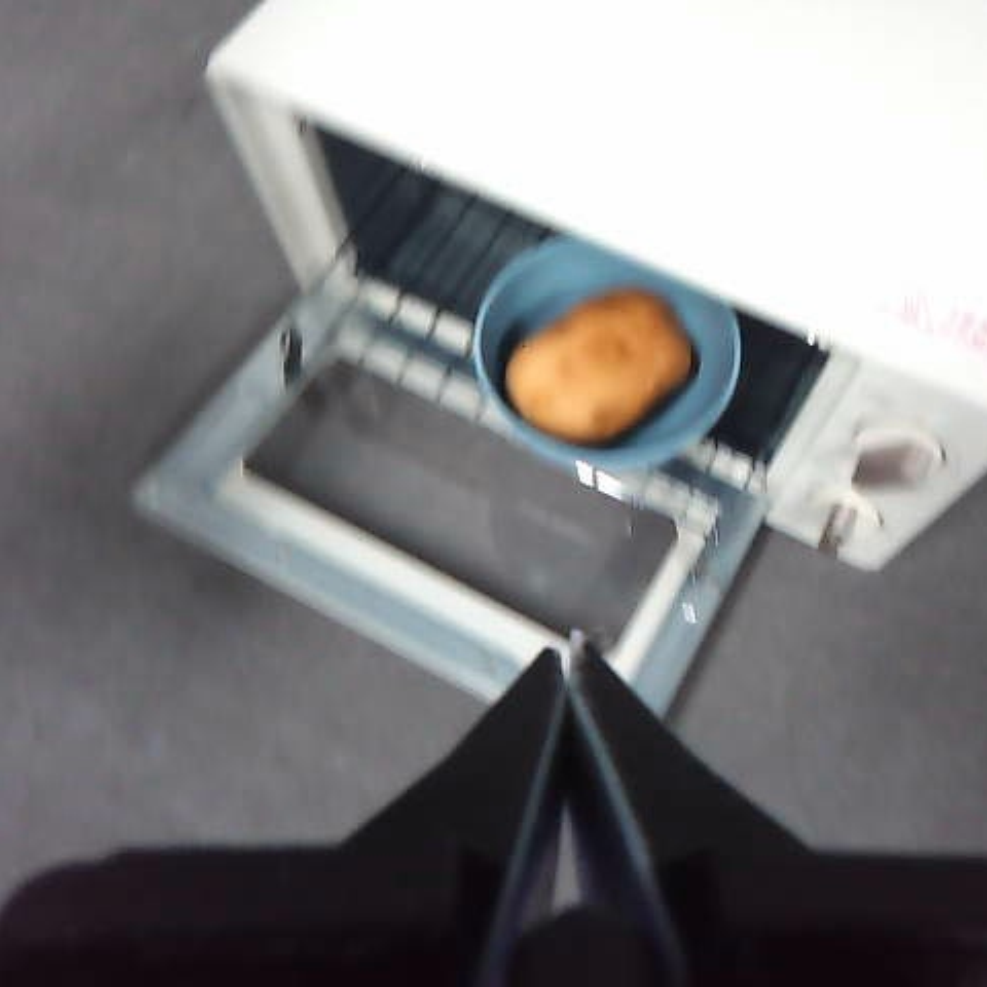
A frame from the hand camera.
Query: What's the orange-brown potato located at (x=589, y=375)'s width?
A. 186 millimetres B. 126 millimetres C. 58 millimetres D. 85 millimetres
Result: C
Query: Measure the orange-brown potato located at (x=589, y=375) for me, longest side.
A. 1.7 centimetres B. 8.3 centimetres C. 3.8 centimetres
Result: B
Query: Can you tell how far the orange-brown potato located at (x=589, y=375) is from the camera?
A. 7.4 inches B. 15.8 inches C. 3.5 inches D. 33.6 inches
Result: B
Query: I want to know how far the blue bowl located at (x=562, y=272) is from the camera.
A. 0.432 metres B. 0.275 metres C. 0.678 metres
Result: A
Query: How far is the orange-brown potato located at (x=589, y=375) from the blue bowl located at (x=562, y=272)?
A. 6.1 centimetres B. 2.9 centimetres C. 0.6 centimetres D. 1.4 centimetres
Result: A
